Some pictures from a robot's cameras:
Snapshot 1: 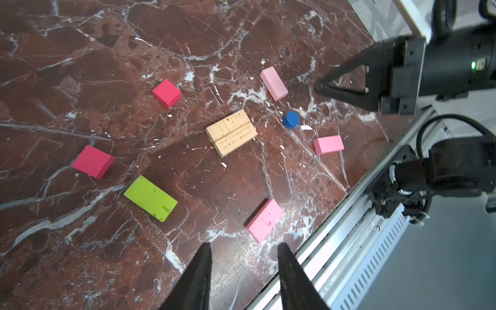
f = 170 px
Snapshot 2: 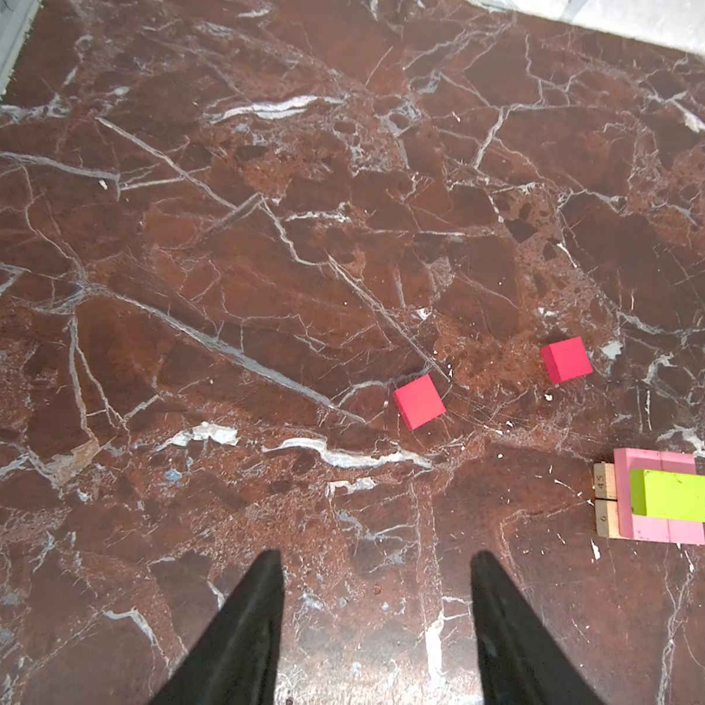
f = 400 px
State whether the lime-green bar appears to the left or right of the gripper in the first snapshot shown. Left.
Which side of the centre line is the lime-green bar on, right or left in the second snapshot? Right.
